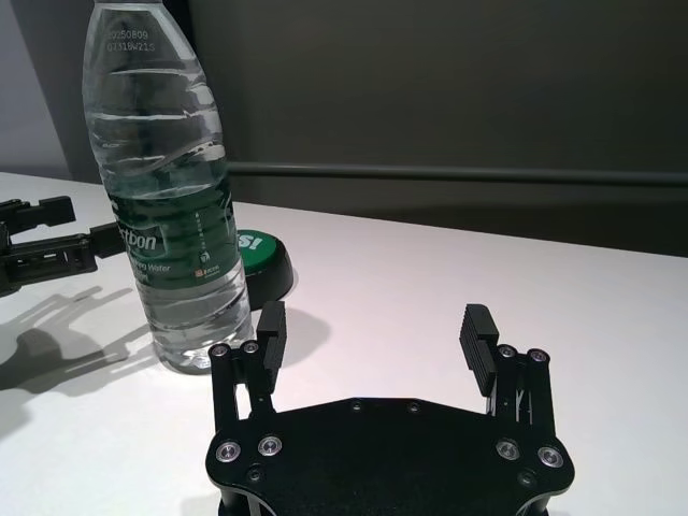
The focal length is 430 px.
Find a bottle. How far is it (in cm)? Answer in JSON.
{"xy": [148, 104], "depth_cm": 19.4}
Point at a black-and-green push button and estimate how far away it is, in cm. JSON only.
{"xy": [263, 252], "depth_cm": 34.1}
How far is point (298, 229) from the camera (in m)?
0.463
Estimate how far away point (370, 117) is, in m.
0.880
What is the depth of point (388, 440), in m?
0.105
